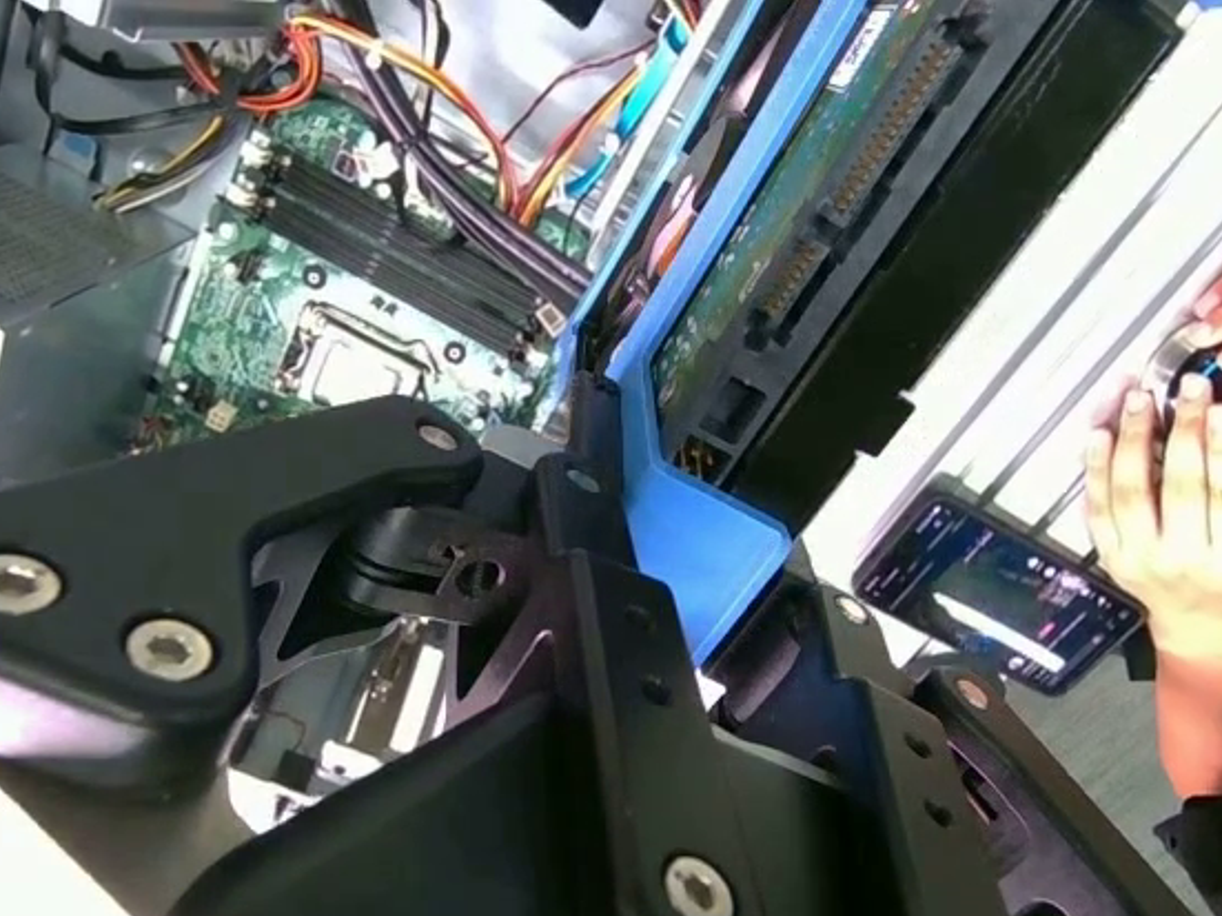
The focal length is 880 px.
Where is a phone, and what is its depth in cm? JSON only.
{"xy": [956, 573], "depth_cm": 49.6}
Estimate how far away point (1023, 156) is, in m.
0.104
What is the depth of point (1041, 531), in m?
0.496
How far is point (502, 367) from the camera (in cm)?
43.7
